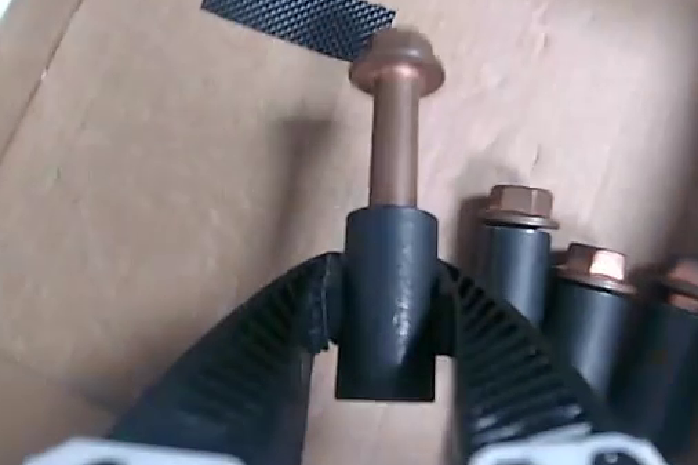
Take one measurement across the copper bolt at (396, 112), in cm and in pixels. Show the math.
Actual span ~ 4.0 cm
Edge pixels: (396, 28), (396, 204)
Span in the image = 204 - 28 = 176 px
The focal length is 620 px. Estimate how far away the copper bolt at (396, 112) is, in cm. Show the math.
Distance from the camera = focal length * actual span / span in the image = 620 * 4.0 / 176 = 14.1 cm
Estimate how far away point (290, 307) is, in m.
0.111
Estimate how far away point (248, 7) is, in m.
0.168
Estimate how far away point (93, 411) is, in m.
0.153
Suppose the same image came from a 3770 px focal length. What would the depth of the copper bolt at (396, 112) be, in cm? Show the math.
Distance from the camera = focal length * actual span / span in the image = 3770 * 4.0 / 176 = 85.7 cm
